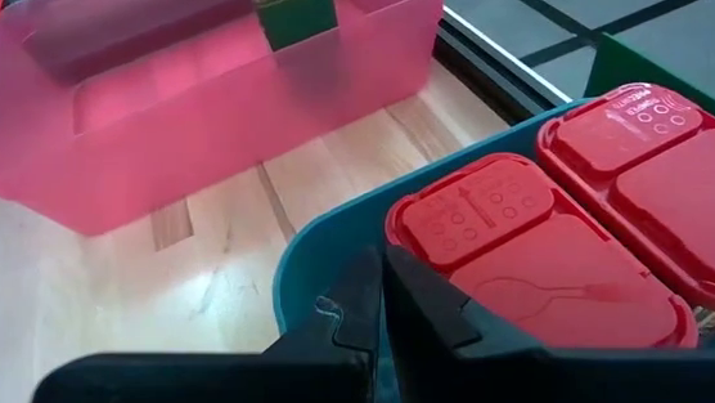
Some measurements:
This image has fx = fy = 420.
Q1. How far is point (706, 381) from point (178, 144), in centimeters? A rough figure will do. Tell me briefly.
A1. That's roughly 22 cm.

Q2. how far away is point (178, 144) from the camera in this shot
Give it in centimeters. A rough figure will do. Tell me briefly.
A2. 21 cm, roughly.

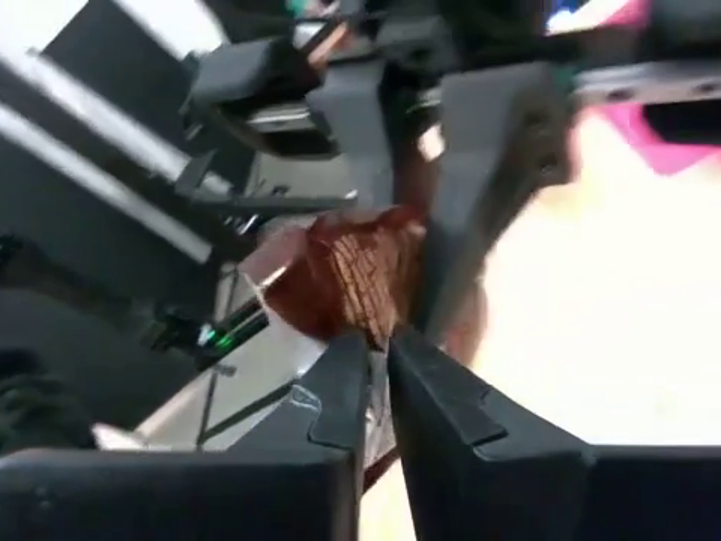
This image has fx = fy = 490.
Q3. How far is point (539, 329) from point (156, 377), in centimeters? A rough figure will do. Tell me briefly.
A3. That's roughly 323 cm.

Q4. how far away is point (138, 42) from the camera in this shot
Give it in centimeters. A rough figure will do. Tell me briefly.
A4. 300 cm, roughly.

